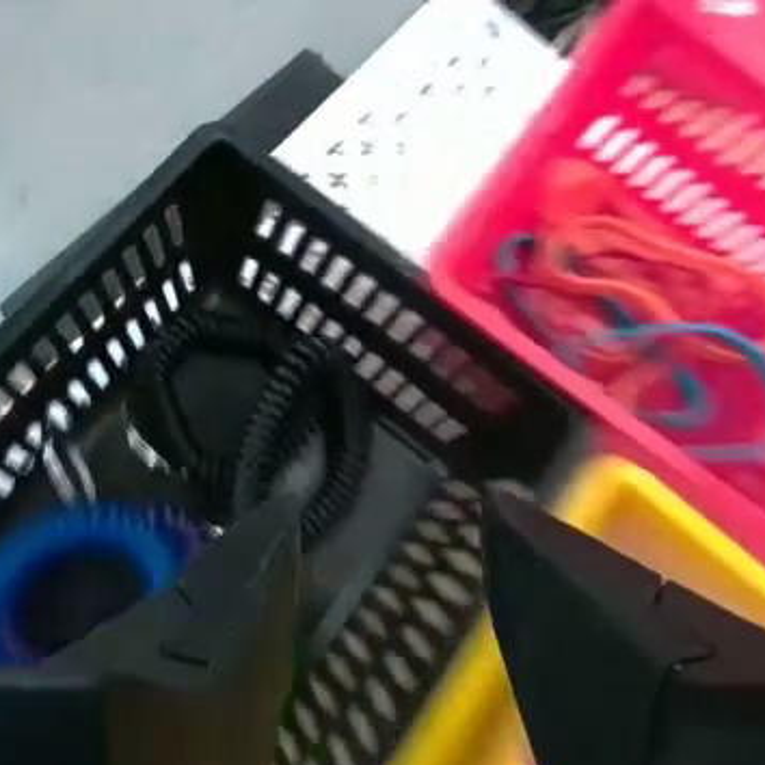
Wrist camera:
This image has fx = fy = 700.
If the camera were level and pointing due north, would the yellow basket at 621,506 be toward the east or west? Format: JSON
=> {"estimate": "east"}
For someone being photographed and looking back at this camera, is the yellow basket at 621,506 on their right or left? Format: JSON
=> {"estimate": "left"}
